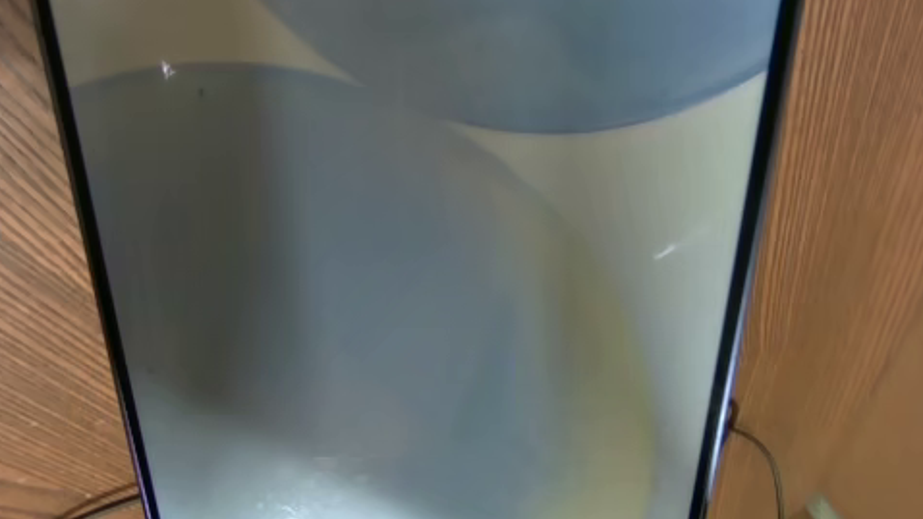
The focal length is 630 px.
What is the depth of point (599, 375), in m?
0.076
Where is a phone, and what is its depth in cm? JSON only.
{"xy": [419, 188], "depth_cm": 6.8}
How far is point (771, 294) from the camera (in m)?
0.402
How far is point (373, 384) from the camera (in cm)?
7.6
